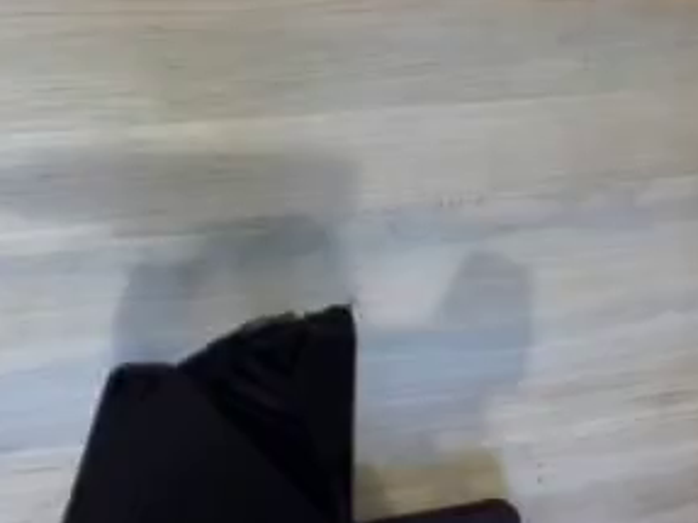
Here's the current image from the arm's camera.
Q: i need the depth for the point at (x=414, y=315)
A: roughly 426 millimetres
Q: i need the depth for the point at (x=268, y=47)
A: roughly 403 millimetres
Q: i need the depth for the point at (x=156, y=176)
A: roughly 396 millimetres
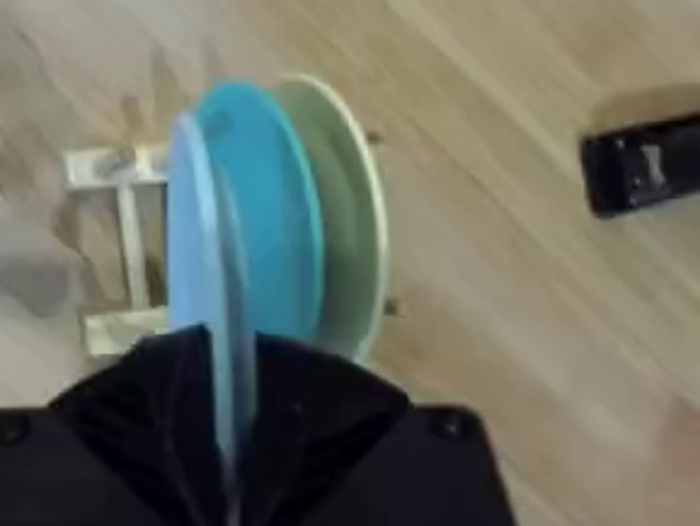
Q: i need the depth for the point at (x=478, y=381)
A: roughly 445 millimetres
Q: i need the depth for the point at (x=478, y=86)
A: roughly 444 millimetres
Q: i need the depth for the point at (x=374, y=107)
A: roughly 420 millimetres
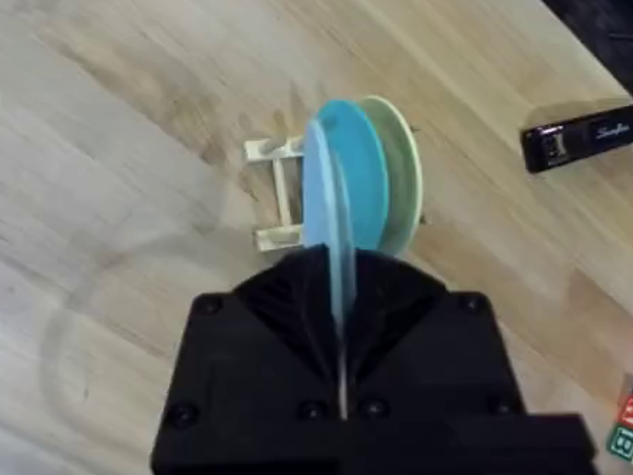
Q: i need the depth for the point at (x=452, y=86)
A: roughly 457 millimetres
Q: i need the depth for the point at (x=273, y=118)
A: roughly 410 millimetres
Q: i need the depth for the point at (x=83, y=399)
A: roughly 376 millimetres
